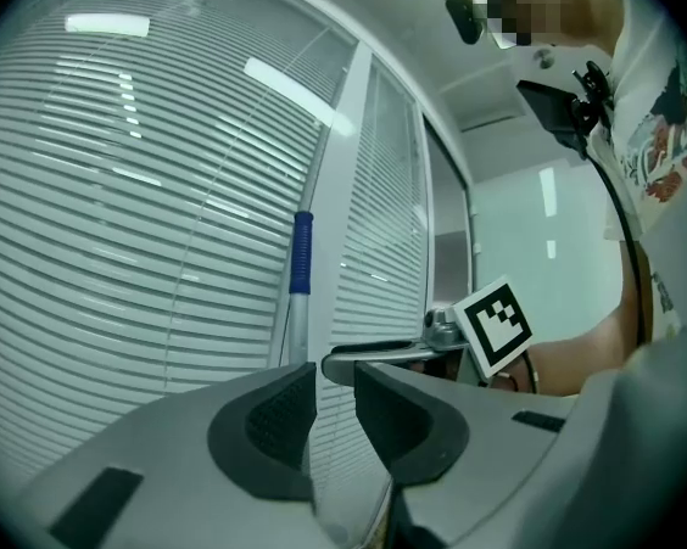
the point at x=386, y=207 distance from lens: 0.502 metres
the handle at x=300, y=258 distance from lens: 0.249 metres
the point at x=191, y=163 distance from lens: 0.202 metres
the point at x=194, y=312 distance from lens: 0.205 metres
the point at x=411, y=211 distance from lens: 0.597 metres
